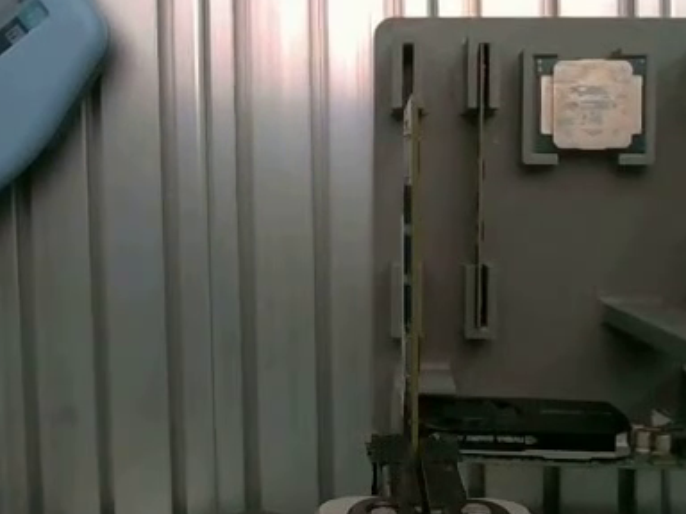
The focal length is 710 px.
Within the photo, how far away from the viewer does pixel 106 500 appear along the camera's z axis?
38.4 centimetres

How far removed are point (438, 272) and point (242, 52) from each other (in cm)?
15.4

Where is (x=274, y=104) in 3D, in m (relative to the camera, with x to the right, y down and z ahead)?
(-0.035, -0.079, 0.365)

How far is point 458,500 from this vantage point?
0.381ft

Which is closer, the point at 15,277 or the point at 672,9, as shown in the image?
the point at 672,9

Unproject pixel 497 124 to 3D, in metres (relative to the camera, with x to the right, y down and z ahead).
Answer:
(0.078, -0.067, 0.350)

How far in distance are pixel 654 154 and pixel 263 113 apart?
0.657ft

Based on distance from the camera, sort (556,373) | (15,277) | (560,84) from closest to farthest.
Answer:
(560,84) < (556,373) < (15,277)

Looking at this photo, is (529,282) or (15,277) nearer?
(529,282)

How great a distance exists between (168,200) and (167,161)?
2.1cm

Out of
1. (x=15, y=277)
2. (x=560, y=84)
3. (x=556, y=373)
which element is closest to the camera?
(x=560, y=84)

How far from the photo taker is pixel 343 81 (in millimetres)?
361

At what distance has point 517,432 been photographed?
288 mm

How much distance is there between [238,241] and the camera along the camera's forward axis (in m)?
0.37

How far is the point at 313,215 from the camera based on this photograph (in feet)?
1.20

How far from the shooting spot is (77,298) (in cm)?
37.8

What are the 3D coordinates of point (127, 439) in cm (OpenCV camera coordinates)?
(-11.4, 9.7, 38.1)

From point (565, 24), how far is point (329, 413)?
234mm

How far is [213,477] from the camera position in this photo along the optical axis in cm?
37.8

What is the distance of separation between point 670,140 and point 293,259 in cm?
20.1

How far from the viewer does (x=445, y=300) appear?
1.171 feet

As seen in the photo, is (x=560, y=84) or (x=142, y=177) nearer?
(x=560, y=84)

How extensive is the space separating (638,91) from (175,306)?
25.8 centimetres
